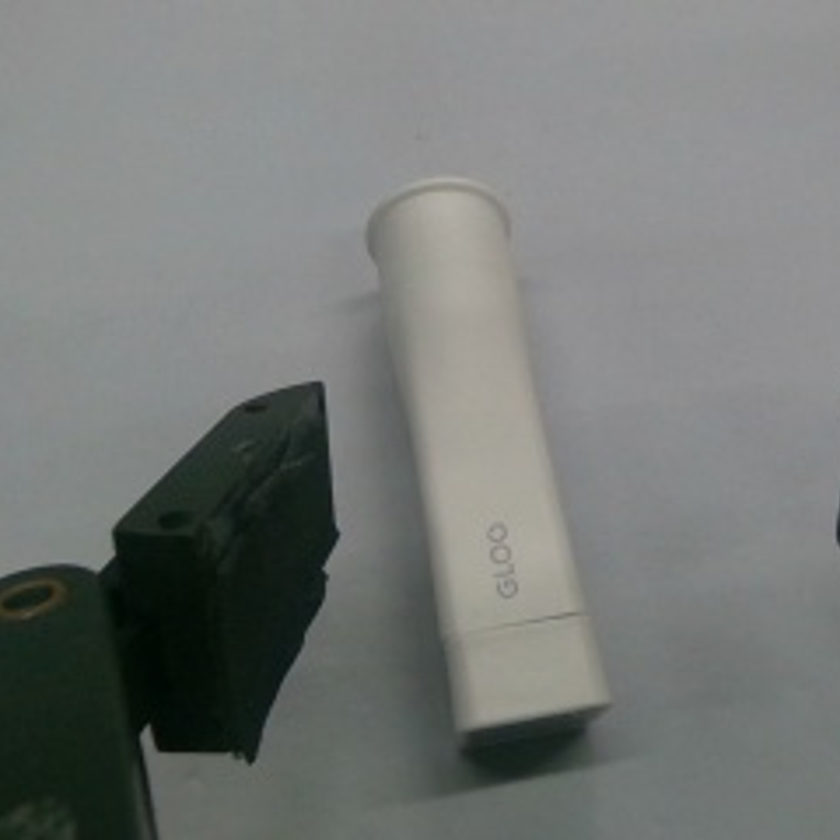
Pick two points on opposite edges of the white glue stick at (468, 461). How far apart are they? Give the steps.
Physical size: about 1.8 cm
Edge pixels: (423, 470), (547, 447)
Size in pixels = sqrt((547 - 423)^2 + (470 - 447)^2) = 126 px
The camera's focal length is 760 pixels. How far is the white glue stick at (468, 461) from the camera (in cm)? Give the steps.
Depth = focal length * physical size / size in pixels = 760 * 1.8 / 126 = 10.9 cm
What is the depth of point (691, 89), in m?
0.19
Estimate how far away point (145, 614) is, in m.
0.07
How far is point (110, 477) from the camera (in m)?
0.13
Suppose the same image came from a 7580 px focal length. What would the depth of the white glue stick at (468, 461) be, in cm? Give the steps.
Depth = focal length * physical size / size in pixels = 7580 * 1.8 / 126 = 108.3 cm
